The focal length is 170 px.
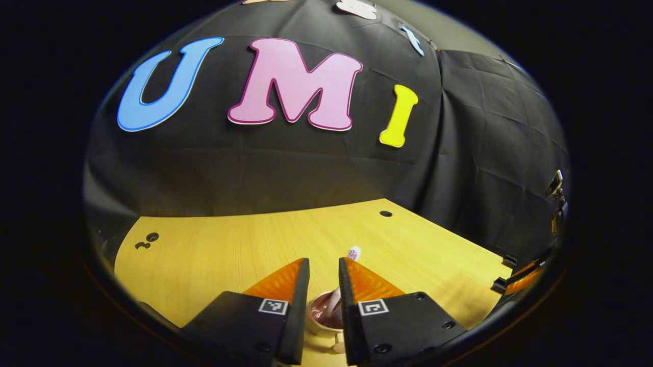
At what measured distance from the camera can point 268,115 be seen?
1.106ft

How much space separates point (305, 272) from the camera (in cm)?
11.0

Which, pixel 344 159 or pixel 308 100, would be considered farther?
pixel 344 159

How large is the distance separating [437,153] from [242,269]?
977 mm

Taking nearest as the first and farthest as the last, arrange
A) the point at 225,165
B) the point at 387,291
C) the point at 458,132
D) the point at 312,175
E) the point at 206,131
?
the point at 387,291 → the point at 206,131 → the point at 225,165 → the point at 312,175 → the point at 458,132

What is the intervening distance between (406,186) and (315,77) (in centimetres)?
66.3

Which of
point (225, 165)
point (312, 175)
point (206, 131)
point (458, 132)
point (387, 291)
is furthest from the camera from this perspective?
point (458, 132)

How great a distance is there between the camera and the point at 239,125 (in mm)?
318

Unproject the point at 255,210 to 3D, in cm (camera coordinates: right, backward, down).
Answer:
(-20.9, -45.3, 7.9)

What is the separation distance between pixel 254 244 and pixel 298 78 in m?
0.479

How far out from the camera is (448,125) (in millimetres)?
642

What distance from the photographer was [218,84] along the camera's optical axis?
0.238 meters

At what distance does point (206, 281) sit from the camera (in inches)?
7.59

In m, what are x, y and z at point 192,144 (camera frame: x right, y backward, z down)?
(-0.315, -0.278, -0.116)

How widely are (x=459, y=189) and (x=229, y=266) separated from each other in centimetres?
101.1

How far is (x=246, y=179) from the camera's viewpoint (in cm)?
39.4

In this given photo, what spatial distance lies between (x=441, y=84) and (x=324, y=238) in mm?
1098

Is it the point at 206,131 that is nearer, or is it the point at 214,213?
the point at 206,131

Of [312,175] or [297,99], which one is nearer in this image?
[297,99]

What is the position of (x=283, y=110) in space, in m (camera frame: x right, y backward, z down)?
(-0.102, -0.347, -0.213)

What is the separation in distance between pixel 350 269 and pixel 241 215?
426mm

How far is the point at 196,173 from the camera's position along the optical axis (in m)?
0.317

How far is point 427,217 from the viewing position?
2.566 ft
